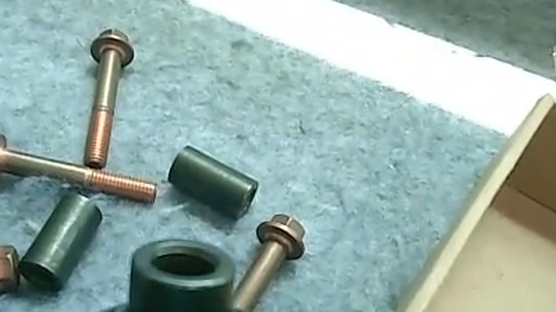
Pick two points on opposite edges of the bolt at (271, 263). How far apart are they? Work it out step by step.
Real span ≈ 3.6 cm
Edges: (258, 302), (288, 216)
Span in pixels = √((288 − 258)² + (302 − 216)²) = 91 px
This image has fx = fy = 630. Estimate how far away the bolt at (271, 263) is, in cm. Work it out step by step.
Depth = focal length × real span ÷ span in pixels = 630 × 3.6 ÷ 91 = 24.9 cm
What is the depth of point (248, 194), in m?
0.25
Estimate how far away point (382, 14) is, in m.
0.36
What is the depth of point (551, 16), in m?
0.38
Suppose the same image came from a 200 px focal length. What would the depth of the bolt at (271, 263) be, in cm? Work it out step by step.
Depth = focal length × real span ÷ span in pixels = 200 × 3.6 ÷ 91 = 7.9 cm
